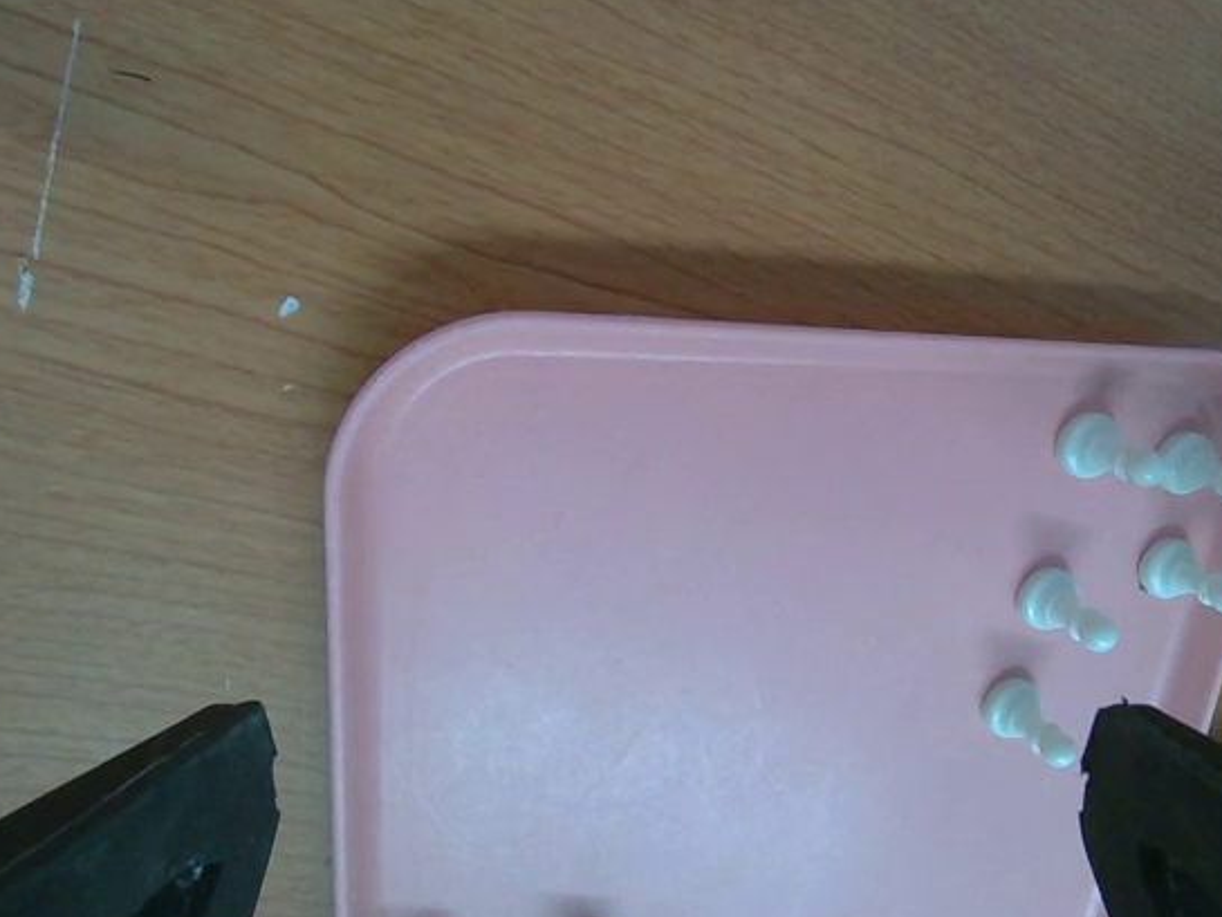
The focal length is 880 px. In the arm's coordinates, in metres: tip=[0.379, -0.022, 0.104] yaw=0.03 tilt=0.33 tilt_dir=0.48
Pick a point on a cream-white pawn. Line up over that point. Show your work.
Cream-white pawn: at (1012, 714)
Where the gripper would land: (549, 495)
Gap right in the image ≈ 0.114 m
Gap up in the image ≈ -0.070 m
Image right, in the arm's axes = (cos(yaw), sin(yaw)) = (cos(0.03), sin(0.03)) = (1.000, 0.030)
Image up, in the arm's axes = (-sin(yaw), cos(yaw)) = (-0.030, 1.000)
Move = gap right · image right + gap up · image up = 0.114 · (1.000, 0.030) + (-0.070) · (-0.030, 1.000) = (0.116, -0.067) m
Target = tip + move = (0.379, -0.022) + (0.116, -0.067) = (0.495, -0.089) m
Distance to move = √(0.116² + (-0.067)²) = 0.134 m
Lined up already (within 0.02 m)? 0.134 ≥ 0.02, so no
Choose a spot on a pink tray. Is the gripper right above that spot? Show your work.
Pink tray: at (673, 624)
Where the gripper would land: (549, 495)
Gap right in the image ≈ 0.025 m
Gap up in the image ≈ -0.033 m
Image right, in the arm's axes = (cos(yaw), sin(yaw)) = (cos(0.03), sin(0.03)) = (1.000, 0.030)
Image up, in the arm's axes = (-sin(yaw), cos(yaw)) = (-0.030, 1.000)
Move = gap right · image right + gap up · image up = 0.025 · (1.000, 0.030) + (-0.033) · (-0.030, 1.000) = (0.026, -0.032) m
Target = tip + move = (0.379, -0.022) + (0.026, -0.032) = (0.405, -0.054) m
Distance to move = √(0.026² + (-0.032)²) = 0.041 m
Lined up (within 0.02 m)? 0.041 ≥ 0.02, so no
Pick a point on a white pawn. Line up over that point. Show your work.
White pawn: at (1048, 597)
Where the gripper would land: (549, 495)
Gap right in the image ≈ 0.120 m
Gap up in the image ≈ -0.038 m
Image right, in the arm's axes = (cos(yaw), sin(yaw)) = (cos(0.03), sin(0.03)) = (1.000, 0.030)
Image up, in the arm's axes = (-sin(yaw), cos(yaw)) = (-0.030, 1.000)
Move = gap right · image right + gap up · image up = 0.120 · (1.000, 0.030) + (-0.038) · (-0.030, 1.000) = (0.121, -0.034) m
Target = tip + move = (0.379, -0.022) + (0.121, -0.034) = (0.500, -0.056) m
Distance to move = √(0.121² + (-0.034)²) = 0.126 m
Lined up already (within 0.02 m)? 0.126 ≥ 0.02, so no
